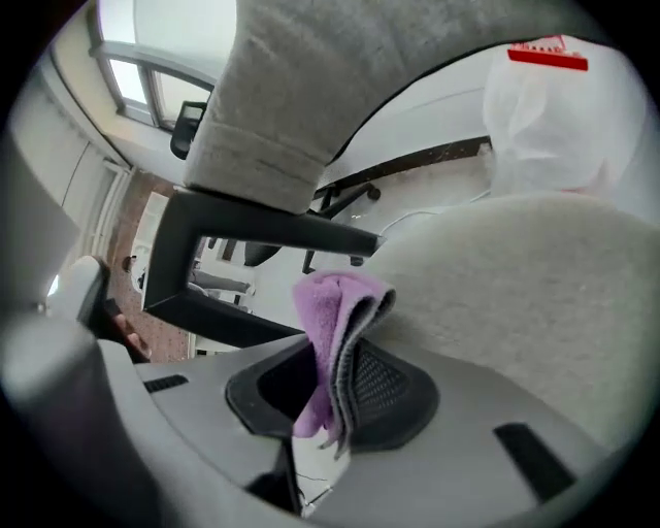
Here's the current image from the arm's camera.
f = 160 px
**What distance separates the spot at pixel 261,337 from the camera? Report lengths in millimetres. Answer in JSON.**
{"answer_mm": 149}

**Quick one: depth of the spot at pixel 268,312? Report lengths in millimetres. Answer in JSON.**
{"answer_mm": 1563}

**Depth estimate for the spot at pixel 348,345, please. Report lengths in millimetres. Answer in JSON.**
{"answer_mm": 86}

